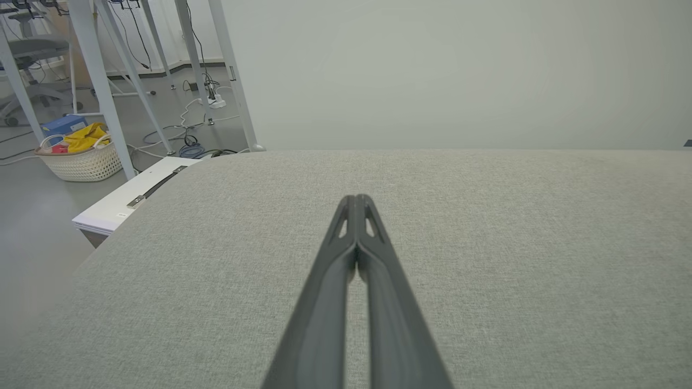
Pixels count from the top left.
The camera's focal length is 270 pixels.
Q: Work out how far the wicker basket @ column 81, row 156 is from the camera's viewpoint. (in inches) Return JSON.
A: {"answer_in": 40.3}
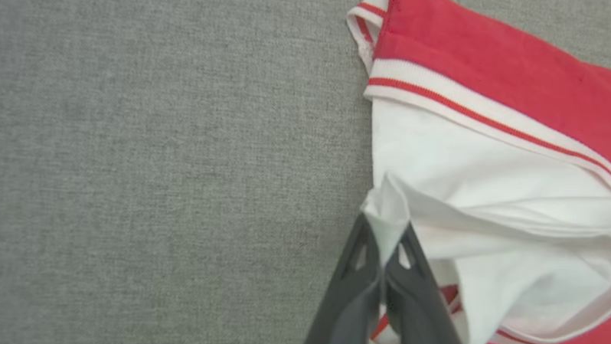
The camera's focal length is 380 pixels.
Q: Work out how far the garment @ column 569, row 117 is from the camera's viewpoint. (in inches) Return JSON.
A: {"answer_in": 6.6}
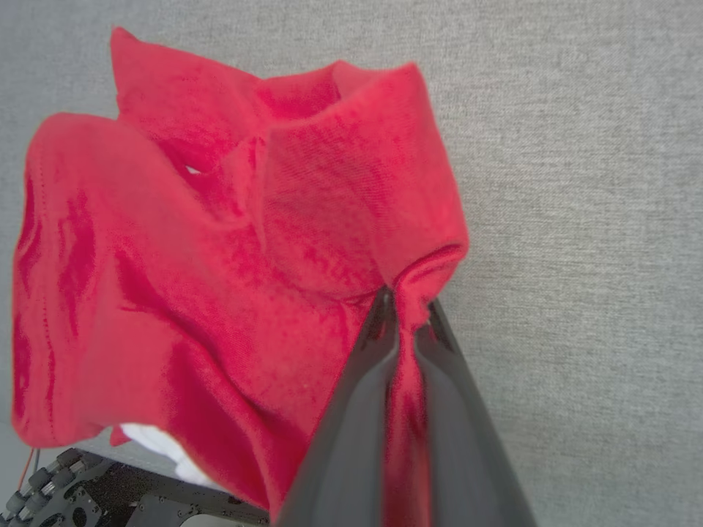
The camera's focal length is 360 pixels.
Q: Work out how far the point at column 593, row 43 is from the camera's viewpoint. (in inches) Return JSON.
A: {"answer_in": 5.1}
